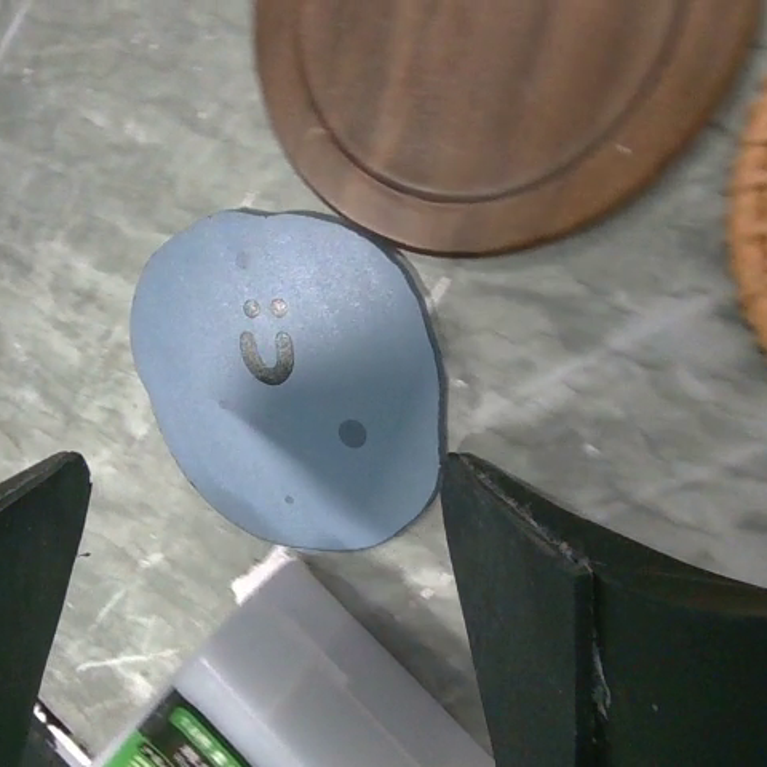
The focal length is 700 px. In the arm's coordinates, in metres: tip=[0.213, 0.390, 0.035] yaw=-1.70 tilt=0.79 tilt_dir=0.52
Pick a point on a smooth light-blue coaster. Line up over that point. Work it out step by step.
Smooth light-blue coaster: at (288, 384)
Where the gripper would land: (309, 440)
Offset right in the image ≈ -0.006 m
Offset up in the image ≈ 0.012 m
Image right, in the arm's axes = (cos(yaw), sin(yaw)) = (cos(-1.70), sin(-1.70)) = (-0.129, -0.992)
Image up, in the arm's axes = (-sin(yaw), cos(yaw)) = (0.992, -0.129)
Move = offset right · image right + offset up · image up = -0.006 · (-0.129, -0.992) + 0.012 · (0.992, -0.129) = (0.013, 0.004) m
New position = tip + move = (0.213, 0.390) + (0.013, 0.004) = (0.226, 0.394) m
Length of the move = √(0.013² + 0.004²) = 0.014 m
Lined up before moving (within 0.02 m)? 0.014 < 0.02, so yes
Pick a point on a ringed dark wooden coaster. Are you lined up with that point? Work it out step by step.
Ringed dark wooden coaster: at (496, 95)
Where the gripper would land: (309, 440)
Offset right in the image ≈ 0.039 m
Offset up in the image ≈ 0.074 m
Image right, in the arm's axes = (cos(yaw), sin(yaw)) = (cos(-1.70), sin(-1.70)) = (-0.129, -0.992)
Image up, in the arm's axes = (-sin(yaw), cos(yaw)) = (0.992, -0.129)
Move = offset right · image right + offset up · image up = 0.039 · (-0.129, -0.992) + 0.074 · (0.992, -0.129) = (0.068, -0.048) m
New position = tip + move = (0.213, 0.390) + (0.068, -0.048) = (0.281, 0.342) m
Length of the move = √(0.068² + (-0.048)²) = 0.083 m
Lined up (within 0.02 m)? 0.083 ≥ 0.02, so no
